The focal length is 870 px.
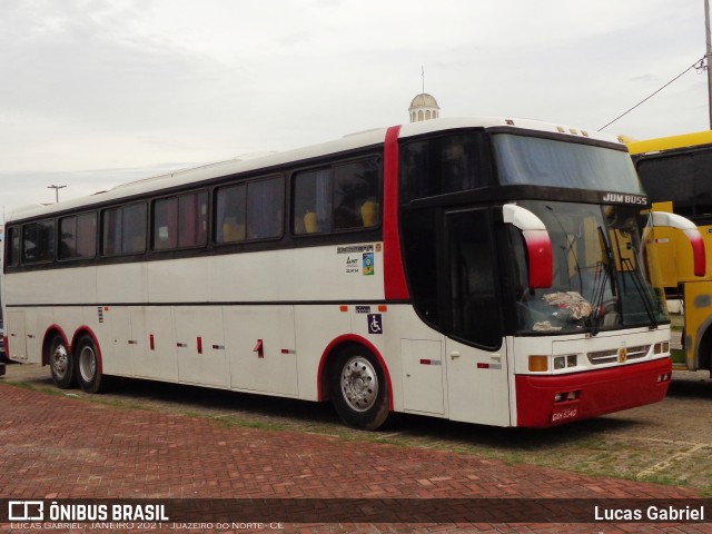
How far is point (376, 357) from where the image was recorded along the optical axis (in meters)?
9.70

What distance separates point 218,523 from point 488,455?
3065 mm

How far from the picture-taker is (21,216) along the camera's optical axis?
1772 centimetres

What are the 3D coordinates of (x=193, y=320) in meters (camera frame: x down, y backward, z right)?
(0.79, -12.69, -2.38)

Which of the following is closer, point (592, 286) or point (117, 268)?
point (592, 286)

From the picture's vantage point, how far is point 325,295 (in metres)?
10.3

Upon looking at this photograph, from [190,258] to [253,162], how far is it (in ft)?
6.22

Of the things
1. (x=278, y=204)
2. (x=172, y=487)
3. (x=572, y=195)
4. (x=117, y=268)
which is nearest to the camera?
(x=172, y=487)

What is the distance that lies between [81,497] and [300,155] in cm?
515

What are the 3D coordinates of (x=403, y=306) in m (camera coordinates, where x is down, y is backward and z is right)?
(0.42, -9.30, 0.51)

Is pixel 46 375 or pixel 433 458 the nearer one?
pixel 433 458

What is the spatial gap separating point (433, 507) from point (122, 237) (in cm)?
938

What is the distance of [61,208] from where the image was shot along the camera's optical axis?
16375mm

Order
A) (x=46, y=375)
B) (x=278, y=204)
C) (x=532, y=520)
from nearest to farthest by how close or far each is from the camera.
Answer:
(x=532, y=520) → (x=278, y=204) → (x=46, y=375)

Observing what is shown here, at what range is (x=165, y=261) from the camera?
13.2 m

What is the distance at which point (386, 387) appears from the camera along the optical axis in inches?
379

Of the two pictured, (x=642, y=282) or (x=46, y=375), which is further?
(x=46, y=375)

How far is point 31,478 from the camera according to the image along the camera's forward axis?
7.91 metres

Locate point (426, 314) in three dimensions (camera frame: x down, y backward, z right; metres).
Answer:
(0.49, -9.03, 0.73)

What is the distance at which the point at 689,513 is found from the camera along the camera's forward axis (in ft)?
19.9

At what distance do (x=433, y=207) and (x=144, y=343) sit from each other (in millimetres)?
6717

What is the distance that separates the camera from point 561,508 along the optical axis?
6.29 meters

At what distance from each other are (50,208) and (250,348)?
720 cm
